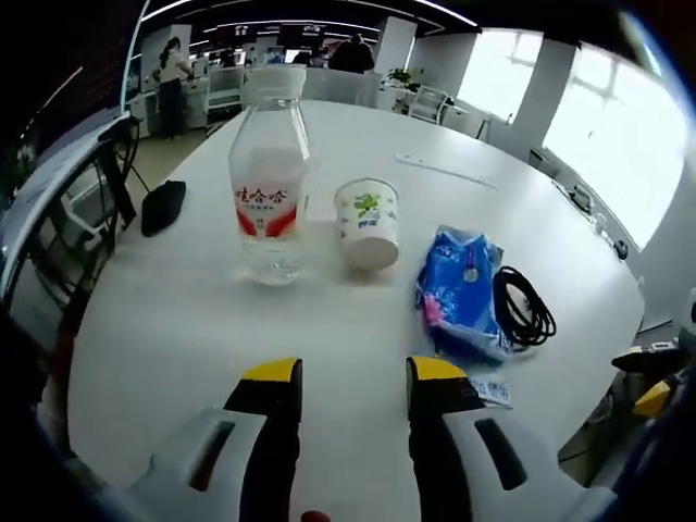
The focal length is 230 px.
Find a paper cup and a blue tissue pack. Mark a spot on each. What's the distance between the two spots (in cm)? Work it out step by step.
Paper cup: at (365, 201), depth ≈ 21.4 cm
Blue tissue pack: at (462, 261), depth ≈ 23.3 cm
Difference in the image plane ≈ 12.2 cm
Depth difference = 23.3 - 21.4 = 1.9 cm
Total distance = sqrt(difference in the image plane^2 + depth difference^2) = sqrt(12.2^2 + 1.9^2) = 12.3 cm
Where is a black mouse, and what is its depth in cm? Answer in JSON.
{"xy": [163, 201], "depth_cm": 20.7}
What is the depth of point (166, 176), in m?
1.490
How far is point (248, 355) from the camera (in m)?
0.154
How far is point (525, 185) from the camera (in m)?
0.648
